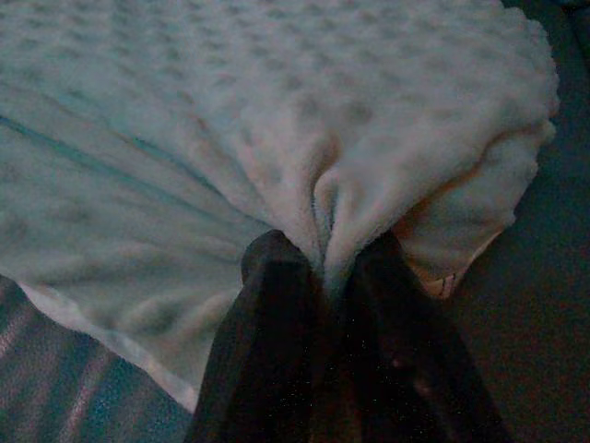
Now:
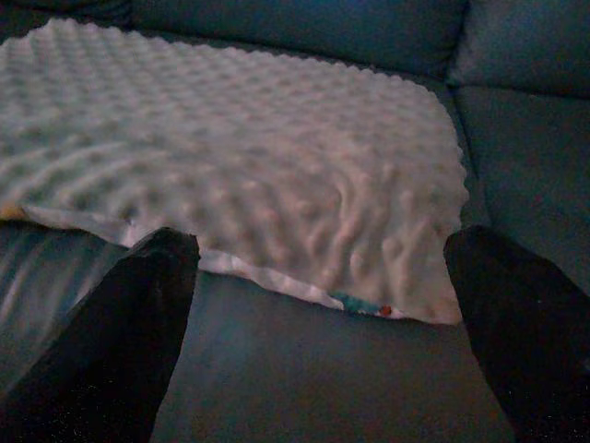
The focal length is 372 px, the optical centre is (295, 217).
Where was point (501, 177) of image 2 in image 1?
out of view
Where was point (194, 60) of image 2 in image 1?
out of view
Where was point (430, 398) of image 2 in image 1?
out of view
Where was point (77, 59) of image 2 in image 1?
out of view
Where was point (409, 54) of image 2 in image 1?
out of view
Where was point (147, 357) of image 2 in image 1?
on the gripper
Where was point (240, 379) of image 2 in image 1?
out of view
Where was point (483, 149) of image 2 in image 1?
out of view
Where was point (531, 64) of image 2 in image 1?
out of view
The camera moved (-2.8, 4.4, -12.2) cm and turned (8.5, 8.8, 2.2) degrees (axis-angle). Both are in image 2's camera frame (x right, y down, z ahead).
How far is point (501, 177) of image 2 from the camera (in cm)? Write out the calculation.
Match in image 1: out of view, so can't triangulate
Depth: about 33.9 cm
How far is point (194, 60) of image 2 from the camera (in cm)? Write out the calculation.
Match in image 1: out of view, so can't triangulate
Depth: about 34.3 cm
